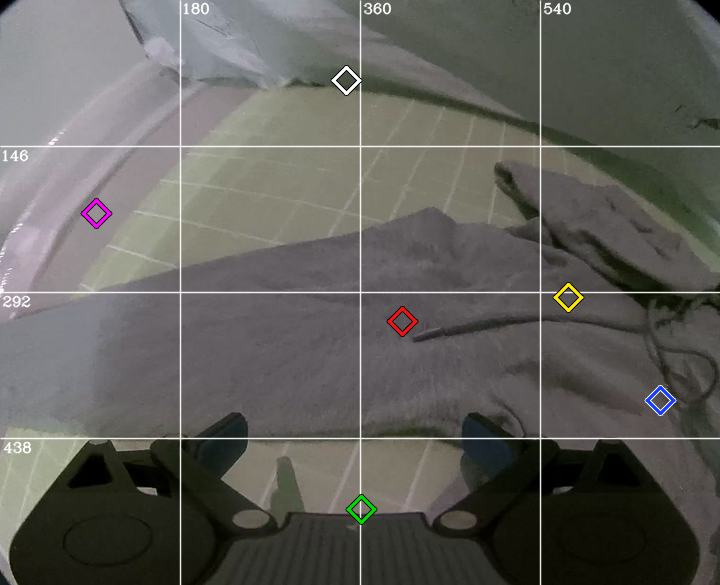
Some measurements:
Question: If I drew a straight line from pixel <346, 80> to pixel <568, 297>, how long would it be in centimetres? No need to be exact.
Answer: 36 cm

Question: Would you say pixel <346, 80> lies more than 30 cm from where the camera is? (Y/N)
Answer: Y

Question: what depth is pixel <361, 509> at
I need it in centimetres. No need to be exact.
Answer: 16 cm

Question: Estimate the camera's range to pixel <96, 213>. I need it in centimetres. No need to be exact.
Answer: 30 cm

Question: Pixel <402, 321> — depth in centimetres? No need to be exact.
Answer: 21 cm

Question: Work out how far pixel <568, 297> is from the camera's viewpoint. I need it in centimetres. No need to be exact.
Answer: 20 cm

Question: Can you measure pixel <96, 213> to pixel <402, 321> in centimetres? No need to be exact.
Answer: 34 cm

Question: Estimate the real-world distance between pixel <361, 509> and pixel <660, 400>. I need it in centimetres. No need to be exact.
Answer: 21 cm

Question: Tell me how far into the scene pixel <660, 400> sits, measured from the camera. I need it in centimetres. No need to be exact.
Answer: 16 cm

